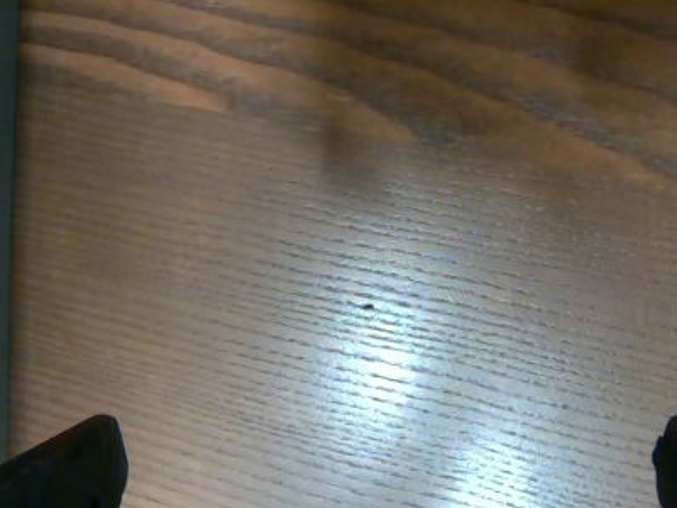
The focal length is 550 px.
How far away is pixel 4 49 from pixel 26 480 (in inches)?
6.04

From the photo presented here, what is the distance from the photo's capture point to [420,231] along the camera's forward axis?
0.172m

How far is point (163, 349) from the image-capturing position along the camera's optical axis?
204mm

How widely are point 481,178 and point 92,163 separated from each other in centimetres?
13.0

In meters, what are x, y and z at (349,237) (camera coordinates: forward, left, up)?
(0.178, -0.004, 0.005)

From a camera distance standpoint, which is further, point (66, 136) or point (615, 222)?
point (66, 136)

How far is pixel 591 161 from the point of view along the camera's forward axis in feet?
0.513

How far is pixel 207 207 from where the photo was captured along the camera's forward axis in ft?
0.613

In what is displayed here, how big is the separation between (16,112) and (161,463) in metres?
0.136

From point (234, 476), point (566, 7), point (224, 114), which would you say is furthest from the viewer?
point (234, 476)

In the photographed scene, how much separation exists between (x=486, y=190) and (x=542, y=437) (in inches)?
3.37

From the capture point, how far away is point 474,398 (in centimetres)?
18.1

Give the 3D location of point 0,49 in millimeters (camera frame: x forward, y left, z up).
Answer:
(179, 105, 64)

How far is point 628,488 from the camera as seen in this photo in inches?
6.94

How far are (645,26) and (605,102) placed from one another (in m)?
0.022

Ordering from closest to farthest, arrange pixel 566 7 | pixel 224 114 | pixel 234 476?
pixel 566 7 < pixel 224 114 < pixel 234 476

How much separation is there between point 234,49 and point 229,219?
2.10 inches

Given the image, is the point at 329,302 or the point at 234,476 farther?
the point at 234,476

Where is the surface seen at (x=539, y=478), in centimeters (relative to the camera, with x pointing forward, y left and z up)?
(18.3, -6.9, -7.7)

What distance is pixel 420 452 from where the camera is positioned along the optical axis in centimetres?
19.0

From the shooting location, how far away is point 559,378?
17.3 centimetres

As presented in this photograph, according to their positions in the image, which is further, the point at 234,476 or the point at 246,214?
the point at 234,476

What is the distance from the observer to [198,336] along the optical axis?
19.9 centimetres
